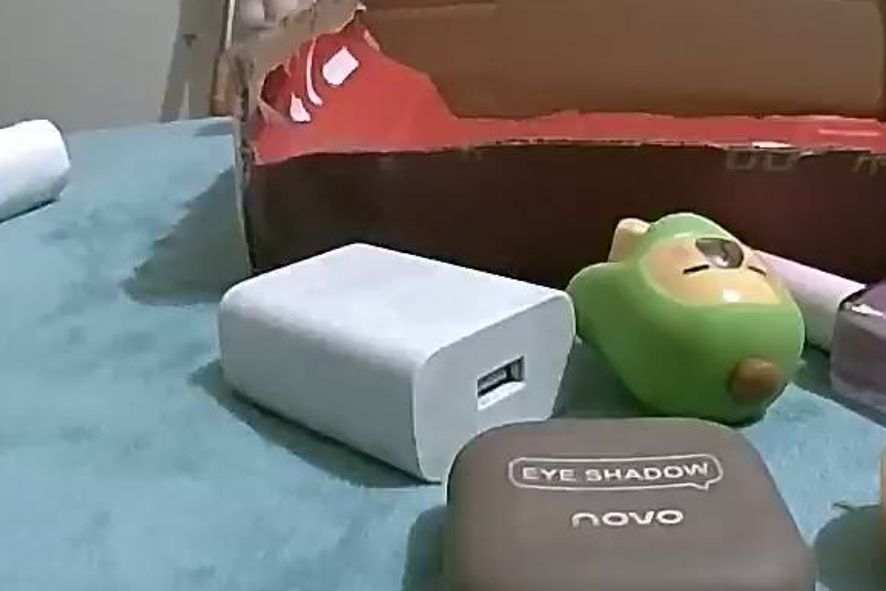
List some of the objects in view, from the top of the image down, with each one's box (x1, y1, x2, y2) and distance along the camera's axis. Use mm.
1. green toy figure: [570, 213, 805, 424]; 170 mm
2. white power adapter: [218, 244, 574, 482]; 154 mm

